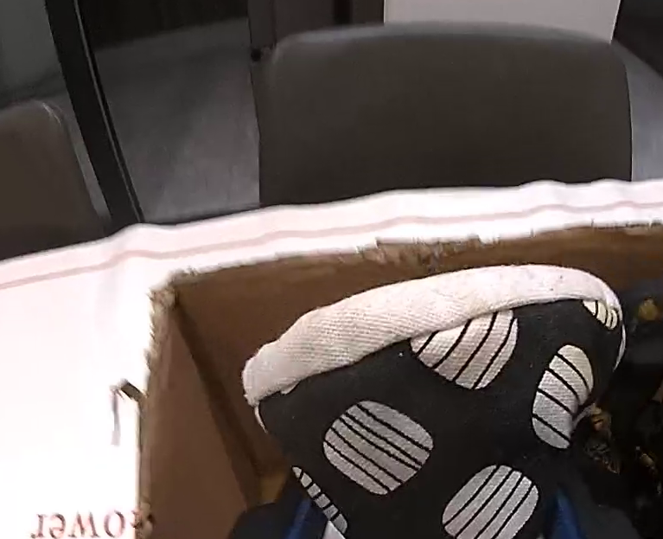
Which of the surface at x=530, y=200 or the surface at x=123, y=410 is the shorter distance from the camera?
The surface at x=123, y=410.
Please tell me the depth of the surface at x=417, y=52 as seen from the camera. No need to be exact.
Approx. 46cm.
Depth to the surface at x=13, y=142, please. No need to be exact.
Approx. 43cm.
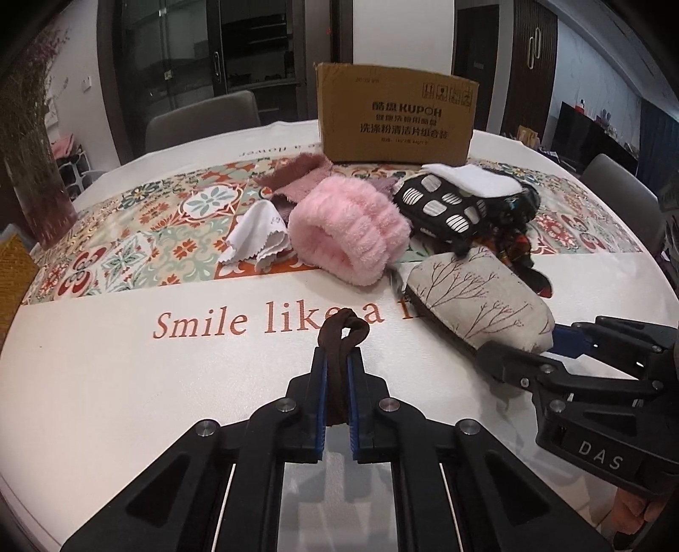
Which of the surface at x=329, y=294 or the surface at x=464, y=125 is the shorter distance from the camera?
The surface at x=329, y=294.
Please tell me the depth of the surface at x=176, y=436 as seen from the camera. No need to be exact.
Approx. 11cm.
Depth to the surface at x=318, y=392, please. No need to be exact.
Approx. 9cm.
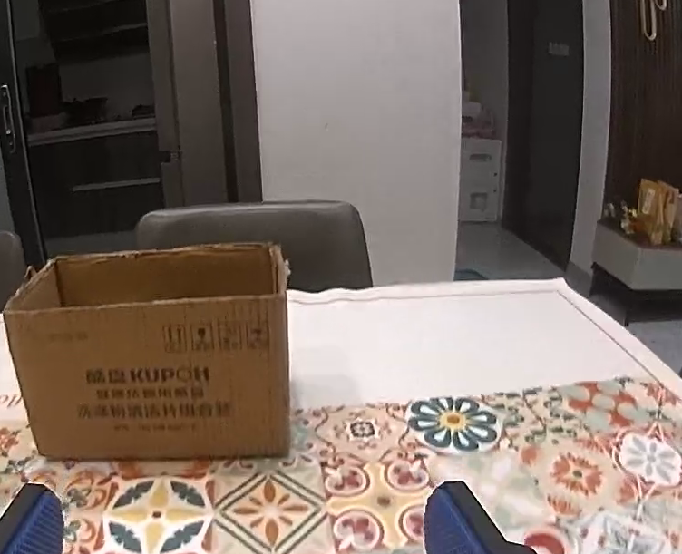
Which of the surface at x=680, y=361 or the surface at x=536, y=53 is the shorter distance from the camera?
The surface at x=680, y=361.
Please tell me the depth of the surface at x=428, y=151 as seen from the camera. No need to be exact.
Approx. 161cm.
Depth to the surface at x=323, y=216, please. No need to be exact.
Approx. 88cm.
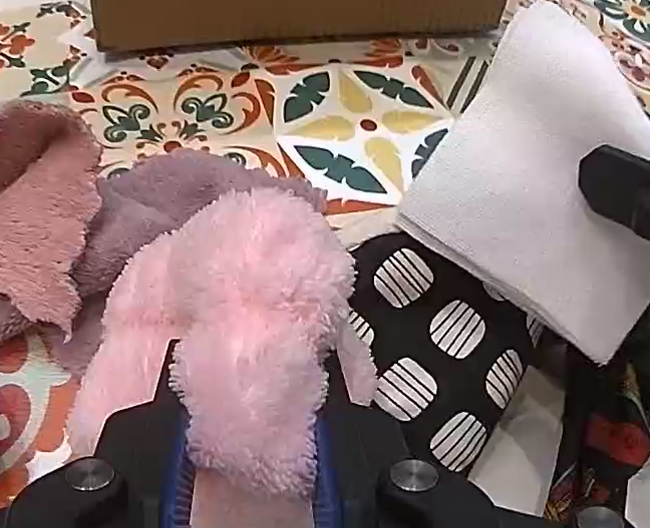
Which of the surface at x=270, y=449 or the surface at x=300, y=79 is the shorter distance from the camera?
The surface at x=270, y=449.
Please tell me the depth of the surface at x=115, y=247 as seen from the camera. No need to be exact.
Approx. 19cm.
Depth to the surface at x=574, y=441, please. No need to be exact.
Approx. 18cm.
